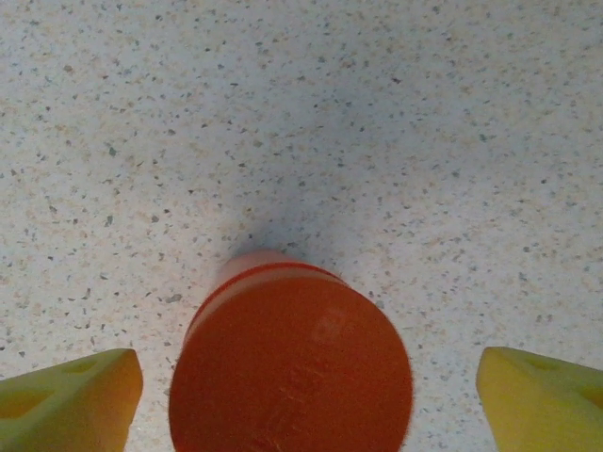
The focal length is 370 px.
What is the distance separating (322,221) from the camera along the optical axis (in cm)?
18.6

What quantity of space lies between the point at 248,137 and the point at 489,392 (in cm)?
14.4

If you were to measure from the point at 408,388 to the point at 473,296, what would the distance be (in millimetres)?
141

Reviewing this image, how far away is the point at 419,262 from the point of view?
7.63 inches

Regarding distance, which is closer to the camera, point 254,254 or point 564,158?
point 254,254

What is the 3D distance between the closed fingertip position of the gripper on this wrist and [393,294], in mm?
108

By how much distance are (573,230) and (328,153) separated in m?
0.149

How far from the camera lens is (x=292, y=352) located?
0.072 meters

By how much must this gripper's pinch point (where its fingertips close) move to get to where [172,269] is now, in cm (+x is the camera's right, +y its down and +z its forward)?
(-6.3, -1.6, 8.1)

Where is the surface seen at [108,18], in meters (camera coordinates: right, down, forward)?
(-0.091, -0.099, 0.171)

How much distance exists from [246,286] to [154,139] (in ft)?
0.418

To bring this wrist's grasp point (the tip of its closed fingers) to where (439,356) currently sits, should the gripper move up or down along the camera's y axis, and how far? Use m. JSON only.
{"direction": "down", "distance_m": 0.033}

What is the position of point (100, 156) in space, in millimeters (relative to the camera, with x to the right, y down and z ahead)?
(-94, -34, 169)

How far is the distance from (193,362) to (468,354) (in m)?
0.173

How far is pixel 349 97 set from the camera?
0.620ft

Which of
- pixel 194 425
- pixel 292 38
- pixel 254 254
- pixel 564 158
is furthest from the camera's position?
pixel 564 158

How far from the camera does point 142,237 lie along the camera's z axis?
0.563ft

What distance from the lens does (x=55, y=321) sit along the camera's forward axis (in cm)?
16.5

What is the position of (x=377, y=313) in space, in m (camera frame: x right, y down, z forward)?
(0.015, 0.017, 0.076)

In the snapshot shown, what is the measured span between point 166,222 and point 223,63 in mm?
82

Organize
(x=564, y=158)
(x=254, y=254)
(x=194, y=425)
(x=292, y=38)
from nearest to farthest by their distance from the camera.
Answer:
(x=194, y=425) → (x=254, y=254) → (x=292, y=38) → (x=564, y=158)

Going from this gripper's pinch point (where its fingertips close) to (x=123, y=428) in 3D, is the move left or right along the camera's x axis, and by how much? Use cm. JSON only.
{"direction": "left", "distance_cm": 4.4}

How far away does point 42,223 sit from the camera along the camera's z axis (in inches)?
6.49

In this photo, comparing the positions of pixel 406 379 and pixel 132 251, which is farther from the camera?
pixel 132 251

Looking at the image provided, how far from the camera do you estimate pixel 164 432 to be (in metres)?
0.172

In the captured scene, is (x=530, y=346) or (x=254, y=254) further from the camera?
(x=530, y=346)

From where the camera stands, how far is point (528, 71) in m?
0.206
